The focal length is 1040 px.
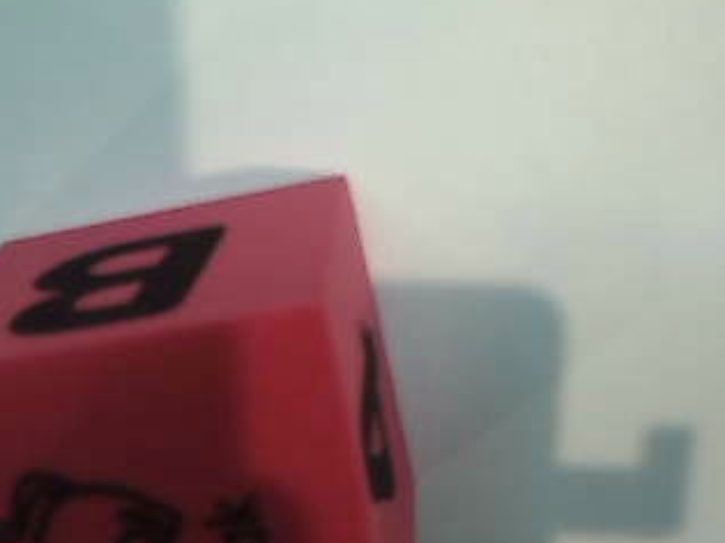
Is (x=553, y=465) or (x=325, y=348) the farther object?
(x=553, y=465)

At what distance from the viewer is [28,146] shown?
5.62 inches

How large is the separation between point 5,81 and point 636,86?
0.275ft

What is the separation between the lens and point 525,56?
0.137 meters

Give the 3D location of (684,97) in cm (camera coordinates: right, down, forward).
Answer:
(4.2, -2.3, 13.9)

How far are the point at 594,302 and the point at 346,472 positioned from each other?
2.46 inches

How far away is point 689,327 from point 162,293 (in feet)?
0.261

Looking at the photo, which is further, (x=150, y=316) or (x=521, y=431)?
(x=521, y=431)

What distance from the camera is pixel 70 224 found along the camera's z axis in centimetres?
14.7

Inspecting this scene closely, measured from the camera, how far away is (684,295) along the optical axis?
14.7 centimetres

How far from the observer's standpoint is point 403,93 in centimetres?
13.9

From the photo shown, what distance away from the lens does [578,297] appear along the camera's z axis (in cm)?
14.8

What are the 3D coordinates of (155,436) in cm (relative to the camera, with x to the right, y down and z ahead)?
(-1.9, 1.5, 9.7)

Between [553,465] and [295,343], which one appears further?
[553,465]

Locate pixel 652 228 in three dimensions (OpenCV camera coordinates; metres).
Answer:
(0.040, -0.006, 0.144)

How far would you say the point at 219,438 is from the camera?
0.097 metres

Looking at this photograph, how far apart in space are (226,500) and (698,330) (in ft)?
0.261

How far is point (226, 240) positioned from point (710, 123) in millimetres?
66

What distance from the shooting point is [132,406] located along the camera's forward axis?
3.78 inches

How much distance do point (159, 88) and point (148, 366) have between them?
5.7cm

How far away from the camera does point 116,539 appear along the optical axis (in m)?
0.101
